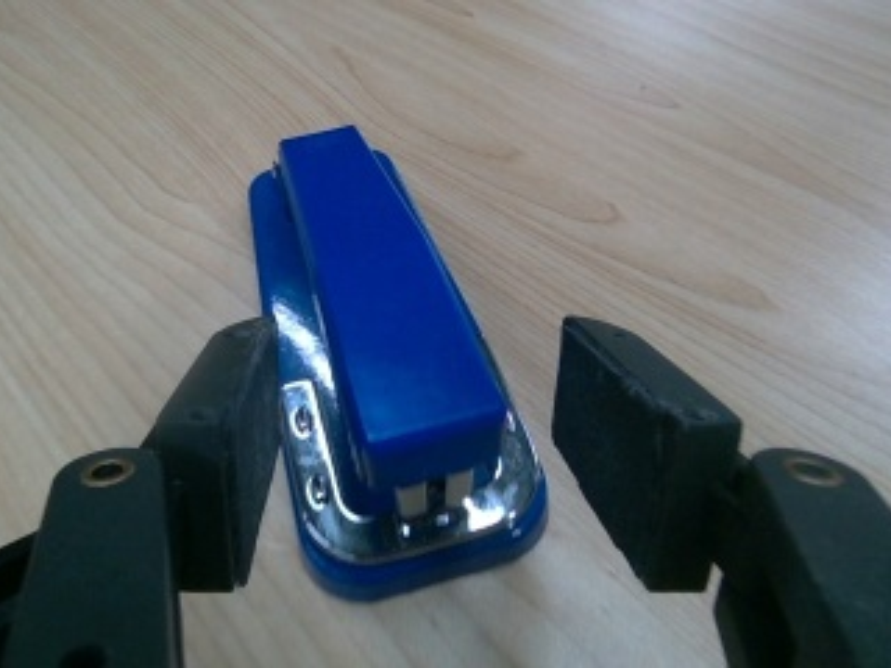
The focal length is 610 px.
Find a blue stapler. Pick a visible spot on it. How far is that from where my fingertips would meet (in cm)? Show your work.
Where the fingertips would meet: at (419, 368), depth ≈ 11.2 cm
Blue stapler: at (416, 480), depth ≈ 10.5 cm
Forward = object depth - fingertip depth = 10.5 - 11.2 = -0.7 cm
Right of the fingertips ≈ -0.1 cm
Down from the fingertips ≈ 1.9 cm
Total distance = sqrt(forward^2 + right^2 + down^2) = sqrt((-0.7)^2 + (-0.1)^2 + 1.9^2) = 2.0 cm
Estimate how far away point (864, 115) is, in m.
0.213
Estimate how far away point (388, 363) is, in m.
0.109
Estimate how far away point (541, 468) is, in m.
0.140
